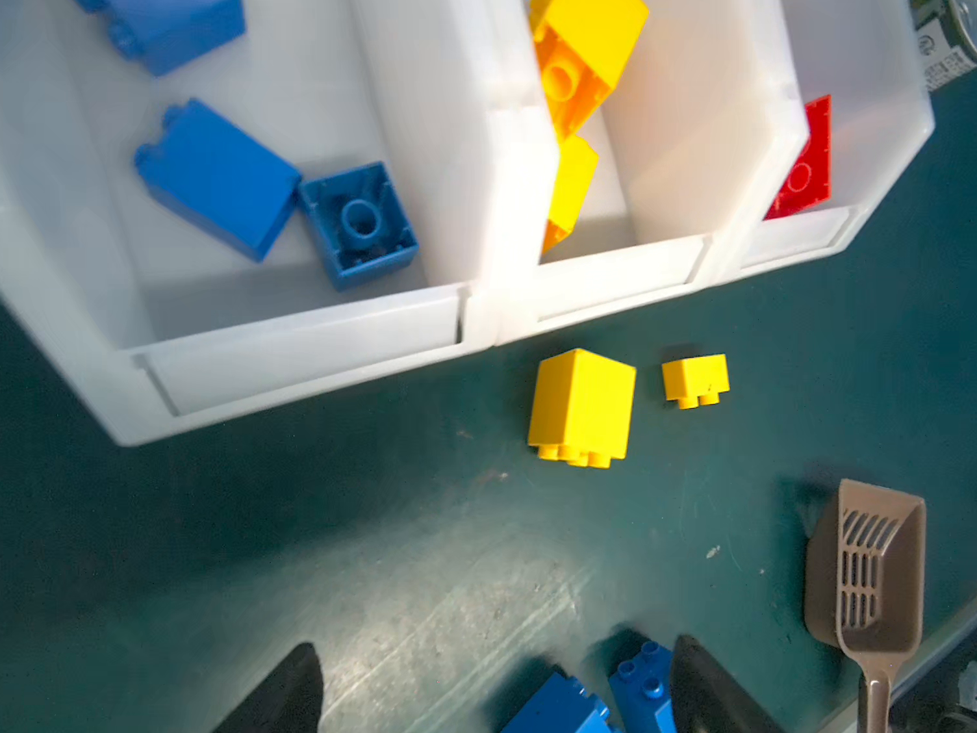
Q: If this photo were printed on thin paper and held up to a light, would the blue lego at (214, 176) look to the right or left of the blue brick at (361, 227) when seen from the front?
A: left
Q: If a push sent the blue brick at (361, 227) sliding toward the blue lego at (214, 176), which direction would it head from the camera's viewpoint, right or left?
A: left
